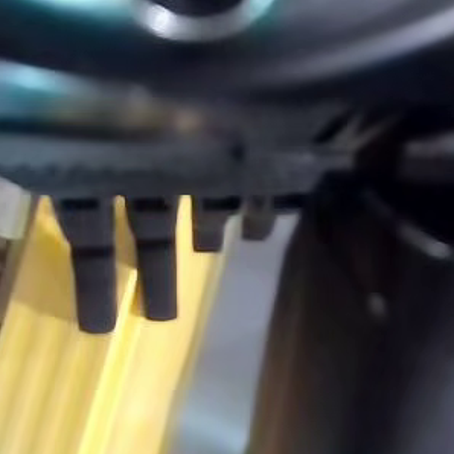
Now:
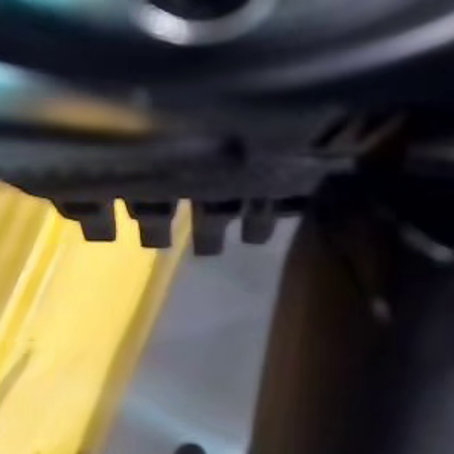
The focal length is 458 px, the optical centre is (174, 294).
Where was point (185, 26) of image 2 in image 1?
moved
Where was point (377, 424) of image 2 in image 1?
on the gripper
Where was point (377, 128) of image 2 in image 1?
on the gripper
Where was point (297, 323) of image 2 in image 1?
on the gripper
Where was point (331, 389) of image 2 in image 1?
on the gripper
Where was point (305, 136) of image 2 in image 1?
on the gripper
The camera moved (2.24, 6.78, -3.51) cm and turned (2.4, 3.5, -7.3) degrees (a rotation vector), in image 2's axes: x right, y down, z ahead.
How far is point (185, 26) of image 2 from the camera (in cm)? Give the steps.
Same point in image 1: it moved, so can't triangulate
Estimated depth ≈ 4.5 cm
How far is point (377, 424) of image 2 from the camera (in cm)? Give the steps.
Same point in image 1: it moves with the camera, so can't triangulate
Estimated depth ≈ 5.2 cm
